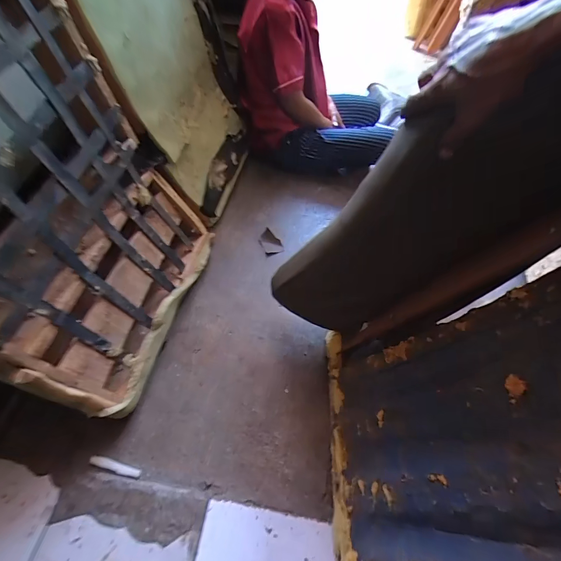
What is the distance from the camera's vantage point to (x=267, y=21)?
2.726ft

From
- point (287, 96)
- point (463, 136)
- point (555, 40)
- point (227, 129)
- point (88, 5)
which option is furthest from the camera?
point (227, 129)

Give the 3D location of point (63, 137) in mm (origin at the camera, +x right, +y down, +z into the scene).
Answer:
(-402, -265, 633)

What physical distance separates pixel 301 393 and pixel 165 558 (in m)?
0.412

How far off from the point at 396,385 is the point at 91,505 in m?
0.656

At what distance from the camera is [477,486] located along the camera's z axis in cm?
45.8

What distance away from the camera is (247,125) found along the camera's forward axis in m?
1.158

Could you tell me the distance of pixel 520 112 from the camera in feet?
1.212

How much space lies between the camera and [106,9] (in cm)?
68.2

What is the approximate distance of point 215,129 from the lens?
1.088 metres

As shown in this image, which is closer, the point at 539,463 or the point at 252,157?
the point at 539,463

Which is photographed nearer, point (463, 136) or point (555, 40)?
point (555, 40)

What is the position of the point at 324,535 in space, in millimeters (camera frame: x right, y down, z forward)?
(87, 504, 676)

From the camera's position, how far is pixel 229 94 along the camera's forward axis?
1148 millimetres

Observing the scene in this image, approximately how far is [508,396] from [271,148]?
101.0 centimetres

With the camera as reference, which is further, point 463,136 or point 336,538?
point 336,538

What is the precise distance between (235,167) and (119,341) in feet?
2.251

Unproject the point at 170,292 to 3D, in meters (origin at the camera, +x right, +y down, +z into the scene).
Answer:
(-0.294, 0.032, 0.915)

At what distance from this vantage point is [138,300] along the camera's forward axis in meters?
0.825

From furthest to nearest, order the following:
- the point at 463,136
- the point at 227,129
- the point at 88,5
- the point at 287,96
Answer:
the point at 227,129
the point at 287,96
the point at 88,5
the point at 463,136

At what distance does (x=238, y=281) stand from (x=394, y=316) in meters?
0.477

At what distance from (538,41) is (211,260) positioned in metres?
0.864

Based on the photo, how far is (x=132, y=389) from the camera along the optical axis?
76.9 centimetres
